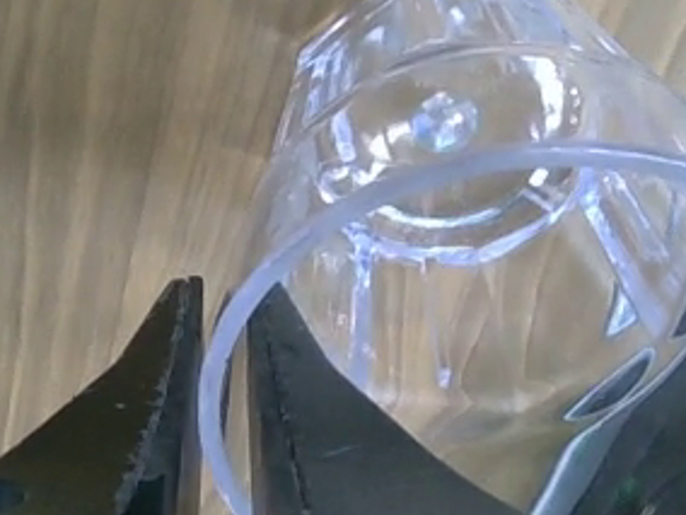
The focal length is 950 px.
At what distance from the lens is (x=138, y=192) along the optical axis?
203mm

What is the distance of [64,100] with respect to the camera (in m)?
0.196

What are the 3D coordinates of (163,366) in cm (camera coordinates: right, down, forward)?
(-2.1, 1.2, 10.6)

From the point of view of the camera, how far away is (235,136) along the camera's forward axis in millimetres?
203

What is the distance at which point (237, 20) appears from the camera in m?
0.196

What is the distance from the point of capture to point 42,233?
0.663ft

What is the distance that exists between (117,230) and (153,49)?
0.040 metres

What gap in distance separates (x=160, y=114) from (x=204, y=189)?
0.73 inches

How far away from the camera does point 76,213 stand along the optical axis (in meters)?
0.202

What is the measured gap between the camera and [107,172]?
201 millimetres

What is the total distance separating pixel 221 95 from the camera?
0.200 metres

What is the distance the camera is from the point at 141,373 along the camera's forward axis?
0.104m

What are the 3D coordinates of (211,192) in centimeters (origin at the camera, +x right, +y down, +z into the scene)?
(-2.9, -1.4, 20.5)

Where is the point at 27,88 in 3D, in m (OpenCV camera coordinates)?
(-0.066, -0.036, 0.194)
